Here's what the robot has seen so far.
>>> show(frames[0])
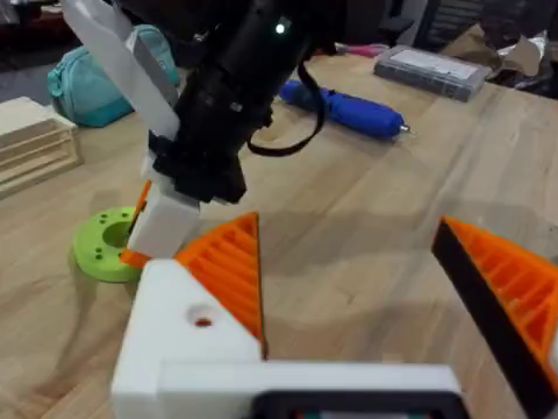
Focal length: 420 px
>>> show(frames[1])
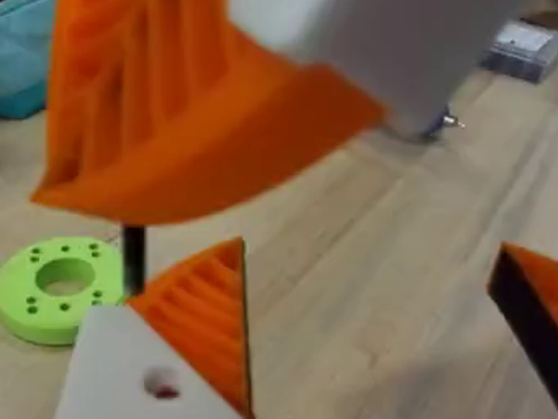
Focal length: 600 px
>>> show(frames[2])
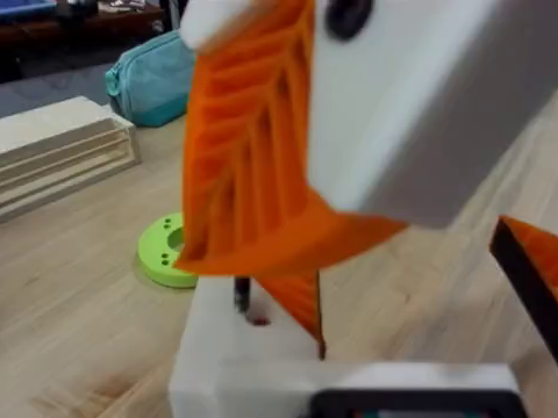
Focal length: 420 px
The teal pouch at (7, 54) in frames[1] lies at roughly 56.2 centimetres from the camera.
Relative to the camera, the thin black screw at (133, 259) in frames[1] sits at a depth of 14.2 centimetres.
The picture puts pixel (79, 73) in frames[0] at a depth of 54.6 centimetres.
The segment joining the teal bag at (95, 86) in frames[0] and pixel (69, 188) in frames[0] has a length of 17.7 centimetres.
